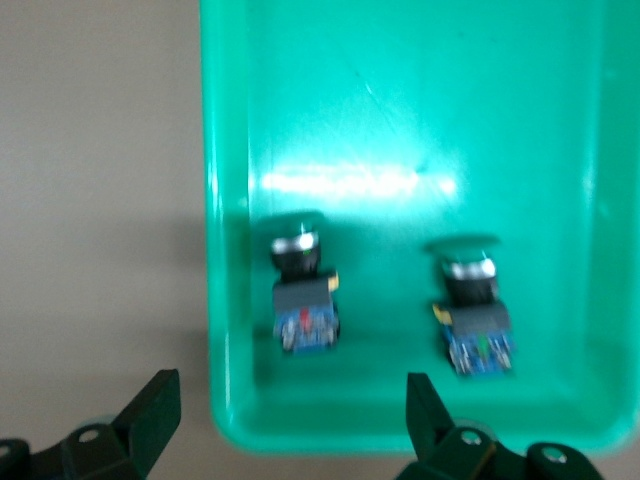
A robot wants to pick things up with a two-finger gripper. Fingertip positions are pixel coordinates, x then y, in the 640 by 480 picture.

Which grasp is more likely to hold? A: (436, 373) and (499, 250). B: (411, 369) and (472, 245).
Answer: A

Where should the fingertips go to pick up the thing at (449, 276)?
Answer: [[416, 319], [509, 294]]

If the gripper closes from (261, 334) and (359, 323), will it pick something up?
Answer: Yes

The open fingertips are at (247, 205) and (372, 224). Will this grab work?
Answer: No

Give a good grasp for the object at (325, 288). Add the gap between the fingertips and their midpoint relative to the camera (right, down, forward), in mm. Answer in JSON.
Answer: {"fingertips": [[258, 289], [354, 283]], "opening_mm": 59, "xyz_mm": [-10, 27, 237]}

